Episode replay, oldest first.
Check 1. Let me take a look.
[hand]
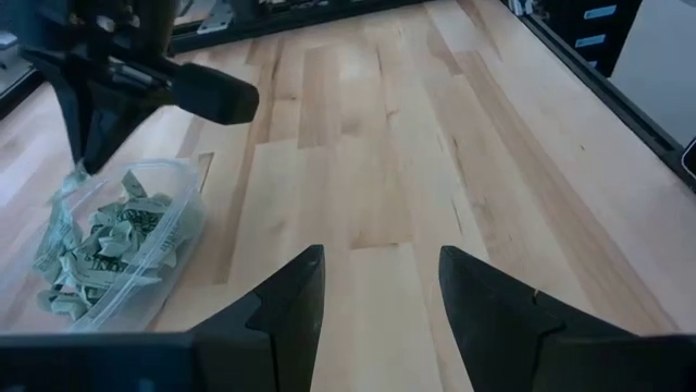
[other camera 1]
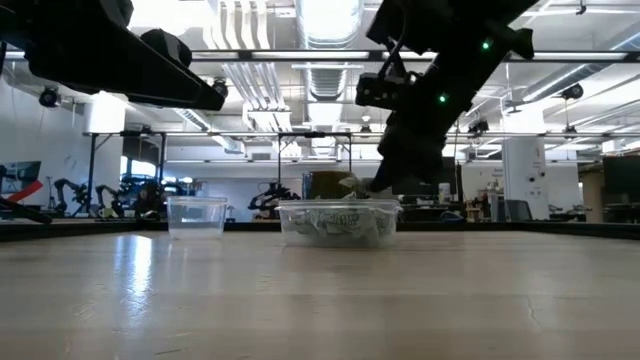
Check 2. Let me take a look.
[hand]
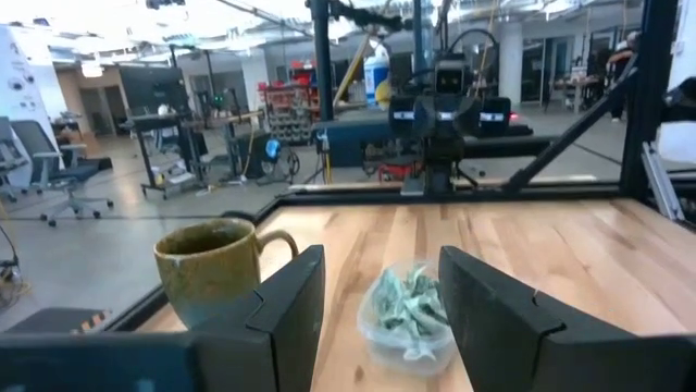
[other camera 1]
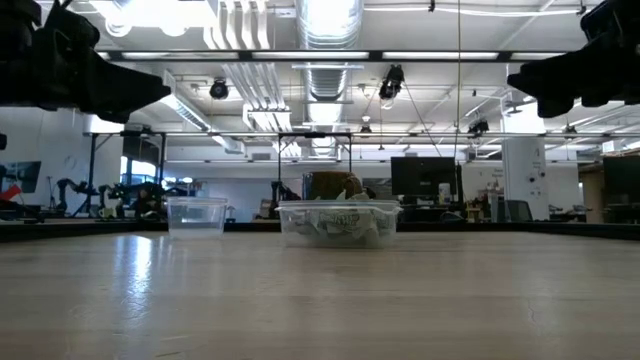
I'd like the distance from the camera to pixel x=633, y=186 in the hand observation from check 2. Close to 53.0 cm.
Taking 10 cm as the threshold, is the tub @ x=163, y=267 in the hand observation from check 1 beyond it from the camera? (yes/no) Yes
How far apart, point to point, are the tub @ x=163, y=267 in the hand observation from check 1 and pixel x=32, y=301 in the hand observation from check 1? The distance is about 12.4 cm.
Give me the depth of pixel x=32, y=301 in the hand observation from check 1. Roughly 26.6 cm from the viewpoint.
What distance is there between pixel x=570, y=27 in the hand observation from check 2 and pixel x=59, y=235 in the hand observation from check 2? Somewhere around 493.2 cm.
